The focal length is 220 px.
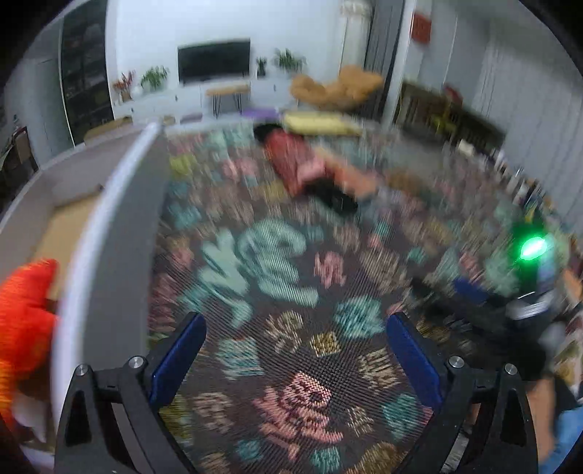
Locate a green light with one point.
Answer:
[532,252]

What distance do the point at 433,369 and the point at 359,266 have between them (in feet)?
0.628

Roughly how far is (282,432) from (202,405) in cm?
6.8

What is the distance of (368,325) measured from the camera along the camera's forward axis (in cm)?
20.3

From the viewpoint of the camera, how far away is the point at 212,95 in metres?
2.019

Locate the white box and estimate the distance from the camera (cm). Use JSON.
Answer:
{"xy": [109, 237], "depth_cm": 13.9}

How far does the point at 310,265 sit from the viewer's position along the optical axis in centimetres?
24.6

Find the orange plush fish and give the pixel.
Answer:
(26, 321)

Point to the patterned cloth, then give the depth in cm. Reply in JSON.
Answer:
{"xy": [292, 365], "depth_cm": 17.4}

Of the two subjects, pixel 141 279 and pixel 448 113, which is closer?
pixel 141 279

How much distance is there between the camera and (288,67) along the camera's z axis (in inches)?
80.65

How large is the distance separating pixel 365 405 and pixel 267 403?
0.082 metres

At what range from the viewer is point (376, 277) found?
0.241 metres

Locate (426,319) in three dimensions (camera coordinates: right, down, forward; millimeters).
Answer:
(145, 75, 209)

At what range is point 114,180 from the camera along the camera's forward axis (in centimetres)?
16.4

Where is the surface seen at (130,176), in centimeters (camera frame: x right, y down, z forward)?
(-17.3, -7.8, 18.1)

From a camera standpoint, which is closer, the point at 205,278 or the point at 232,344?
the point at 232,344

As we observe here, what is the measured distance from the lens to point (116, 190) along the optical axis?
154mm

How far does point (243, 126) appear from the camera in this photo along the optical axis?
515 mm

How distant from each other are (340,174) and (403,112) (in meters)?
2.385

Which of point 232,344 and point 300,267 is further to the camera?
point 300,267
